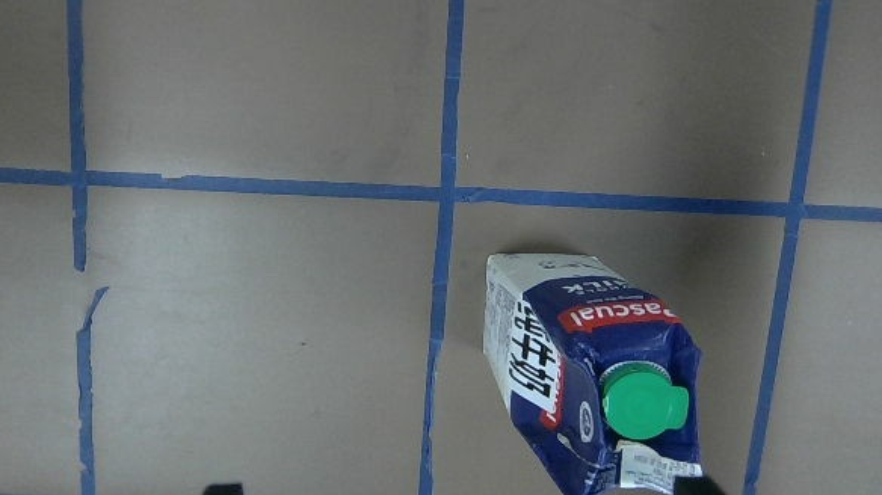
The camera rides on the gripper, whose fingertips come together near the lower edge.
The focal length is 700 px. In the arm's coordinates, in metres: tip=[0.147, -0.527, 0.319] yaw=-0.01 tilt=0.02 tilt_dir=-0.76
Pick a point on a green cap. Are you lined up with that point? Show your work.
Green cap: pixel (645, 406)
Where the gripper would land: (414, 267)
Gap right in the picture: about 0.092 m
Gap up in the picture: about -0.031 m
Picture right, in the arm's axes = (cos(yaw), sin(yaw)) = (cos(-0.01), sin(-0.01)) = (1.000, -0.010)
Picture up, in the arm's axes = (-sin(yaw), cos(yaw)) = (0.010, 1.000)
Move = gap right * picture right + gap up * picture up = 0.092 * (1.000, -0.010) + (-0.031) * (0.010, 1.000) = (0.092, -0.032) m
Target = tip + move = (0.147, -0.527) + (0.092, -0.032) = (0.239, -0.559) m
Distance to move = sqrt(0.092^2 + (-0.032)^2) = 0.097 m
Lined up (within 0.02 m)? 0.097 >= 0.02, so no
